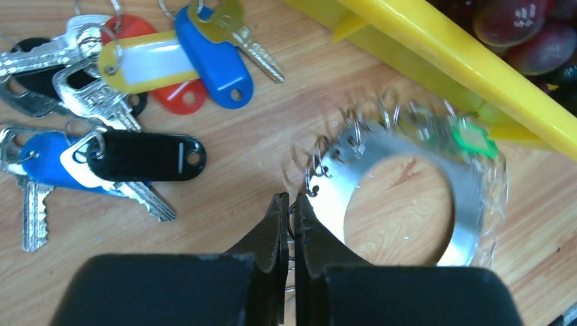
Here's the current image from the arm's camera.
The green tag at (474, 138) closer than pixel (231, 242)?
No
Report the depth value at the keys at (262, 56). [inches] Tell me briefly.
Roughly 5.7 inches from the viewpoint.
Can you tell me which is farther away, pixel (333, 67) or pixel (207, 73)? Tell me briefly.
Pixel (333, 67), it's more distant.
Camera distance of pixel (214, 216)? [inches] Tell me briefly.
Pixel (214, 216) sits about 5.9 inches away.
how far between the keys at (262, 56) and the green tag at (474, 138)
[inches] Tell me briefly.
They're about 5.8 inches apart.
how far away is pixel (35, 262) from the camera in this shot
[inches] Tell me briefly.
Pixel (35, 262) sits about 5.0 inches away.
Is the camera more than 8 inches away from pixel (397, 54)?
No
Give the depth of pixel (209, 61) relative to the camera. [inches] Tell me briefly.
Close to 5.2 inches.
